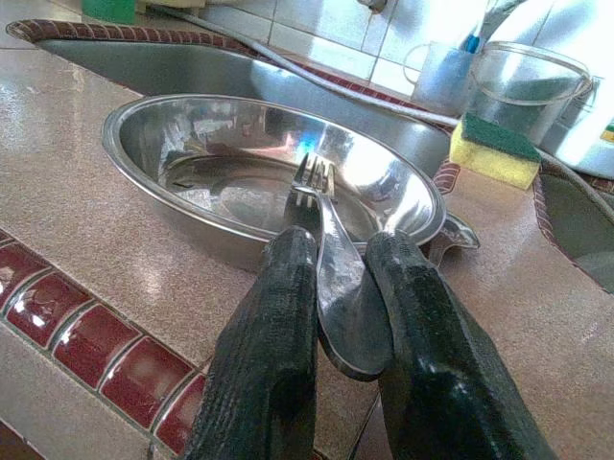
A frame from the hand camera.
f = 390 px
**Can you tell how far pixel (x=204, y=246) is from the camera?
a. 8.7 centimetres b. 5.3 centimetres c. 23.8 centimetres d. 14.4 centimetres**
d

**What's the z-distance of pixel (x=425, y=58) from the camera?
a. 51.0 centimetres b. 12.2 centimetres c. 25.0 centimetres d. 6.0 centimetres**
a

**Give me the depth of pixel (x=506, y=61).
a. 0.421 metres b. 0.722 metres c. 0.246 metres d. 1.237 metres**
a

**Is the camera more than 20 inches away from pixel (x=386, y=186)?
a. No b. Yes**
a

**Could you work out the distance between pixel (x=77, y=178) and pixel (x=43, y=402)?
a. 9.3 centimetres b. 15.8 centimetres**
a

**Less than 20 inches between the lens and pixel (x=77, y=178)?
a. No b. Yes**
b

